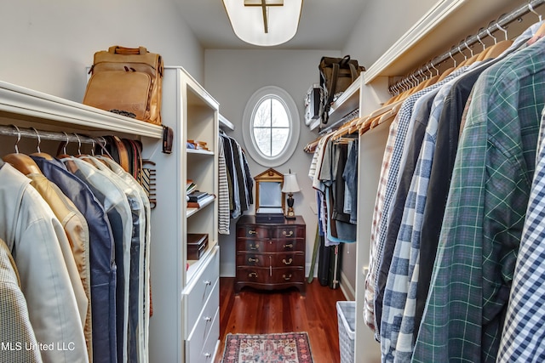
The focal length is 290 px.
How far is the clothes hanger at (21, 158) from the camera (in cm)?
62.4
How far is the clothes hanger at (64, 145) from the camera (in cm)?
85.2
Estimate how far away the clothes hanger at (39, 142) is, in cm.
69.9
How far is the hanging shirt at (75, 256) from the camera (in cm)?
59.9
